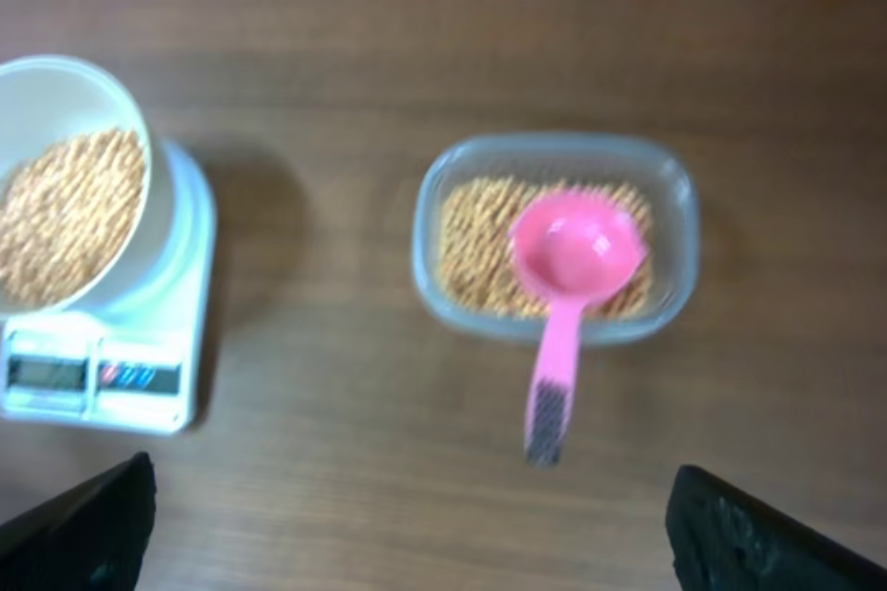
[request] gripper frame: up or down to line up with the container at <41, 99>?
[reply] up
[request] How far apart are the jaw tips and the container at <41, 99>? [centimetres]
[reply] 39.9
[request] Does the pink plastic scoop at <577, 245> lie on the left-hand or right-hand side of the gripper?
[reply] right
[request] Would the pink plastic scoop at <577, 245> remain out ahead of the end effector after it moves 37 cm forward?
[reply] no
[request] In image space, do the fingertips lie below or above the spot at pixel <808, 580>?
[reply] above
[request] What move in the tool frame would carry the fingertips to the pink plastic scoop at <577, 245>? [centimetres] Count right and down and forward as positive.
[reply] (10.1, 3.9, 24.4)
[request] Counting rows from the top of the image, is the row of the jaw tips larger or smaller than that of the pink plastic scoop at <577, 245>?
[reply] larger
